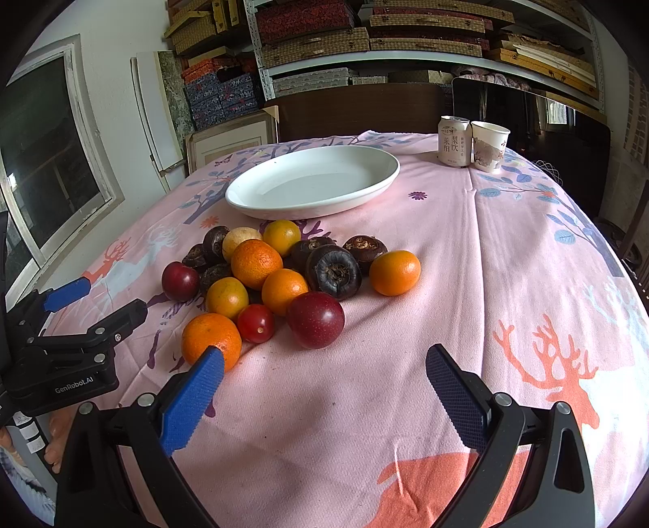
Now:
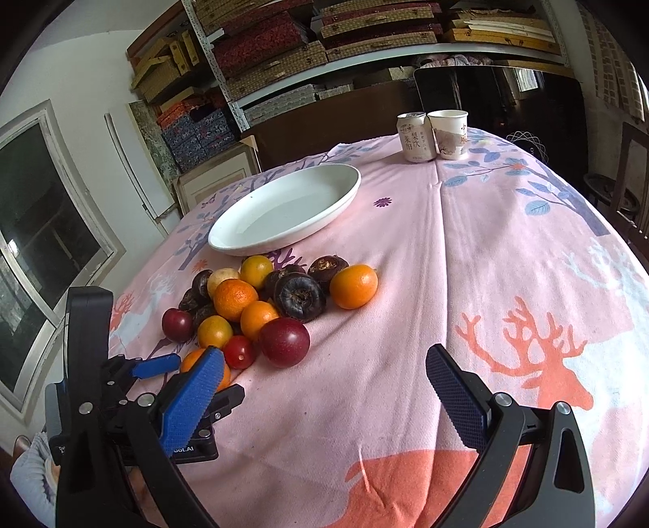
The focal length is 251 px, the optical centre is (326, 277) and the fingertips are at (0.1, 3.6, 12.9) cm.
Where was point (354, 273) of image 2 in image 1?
[400, 258]
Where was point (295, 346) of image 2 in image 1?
[331, 326]
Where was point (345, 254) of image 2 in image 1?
[380, 238]
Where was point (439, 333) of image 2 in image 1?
[477, 336]
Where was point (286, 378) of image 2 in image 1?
[310, 361]
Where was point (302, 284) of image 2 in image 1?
[341, 260]
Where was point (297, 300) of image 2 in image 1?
[332, 275]
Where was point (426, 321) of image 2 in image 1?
[465, 322]
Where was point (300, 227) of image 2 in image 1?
[332, 201]
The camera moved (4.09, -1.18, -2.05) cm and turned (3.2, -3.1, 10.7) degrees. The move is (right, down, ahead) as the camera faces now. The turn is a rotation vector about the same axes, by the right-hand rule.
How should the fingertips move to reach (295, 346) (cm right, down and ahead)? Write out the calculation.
Same point in image 1: (331, 326)
Lens distortion: small
Corrected for the turn = (331, 326) rotated by (-3.2, 3.1, -10.7) degrees = (355, 338)
Shift in x = 355 - 295 = 60 px
Pixels from centre = 355 - 326 = 29 px
Depth = (focal length * move right - pixels from centre * move ahead) / shift = (251 * 4.09 - 29 * (-2.05)) / 60 = (1026.59 - (-59.45)) / 60 = 1086.04 / 60 = 18.1 cm
Right of the camera ~ -2.3 cm
Down from the camera ~ 5.2 cm
From the fingertips = (right, down, depth) - fingertips = (-2.3, 5.2, 18.1) - (0.1, 3.6, 12.9) = (-2.4, 1.6, 5.2) cm
Would closing now pinch that exact spot? no
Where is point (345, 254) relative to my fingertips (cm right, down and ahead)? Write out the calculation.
Same point in image 1: (380, 238)
Lens distortion: small
Corrected for the turn = (380, 238) rotated by (-3.2, 3.1, -10.7) degrees = (387, 241)
Shift in x = 387 - 345 = 42 px
Pixels from centre = 387 - 326 = 61 px
Depth = (focal length * move right - pixels from centre * move ahead) / shift = (251 * 4.09 - 61 * (-2.05)) / 42 = (1026.59 - (-125.05)) / 42 = 1151.64 / 42 = 27.4 cm
Right of the camera = (x - centre x) * depth / focal length = (345 - 326) * 27.4 / 251 = 2.1 cm
Down from the camera = (y - centre y) * depth / focal length = (254 - 277) * 27.4 / 251 = -2.5 cm
From the fingertips = (right, down, depth) - fingertips = (2.1, -2.5, 27.4) - (0.1, 3.6, 12.9) = (2.0, -6.1, 14.5) cm
Would closing now pinch that exact spot? no
